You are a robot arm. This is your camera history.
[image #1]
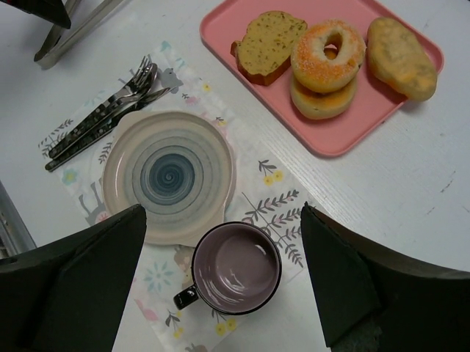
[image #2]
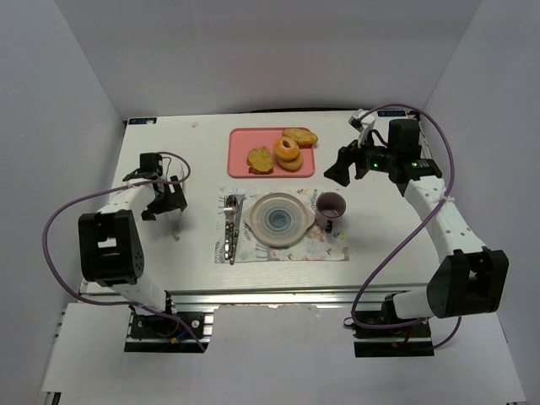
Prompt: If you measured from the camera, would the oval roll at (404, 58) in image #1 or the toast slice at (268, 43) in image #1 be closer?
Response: oval roll

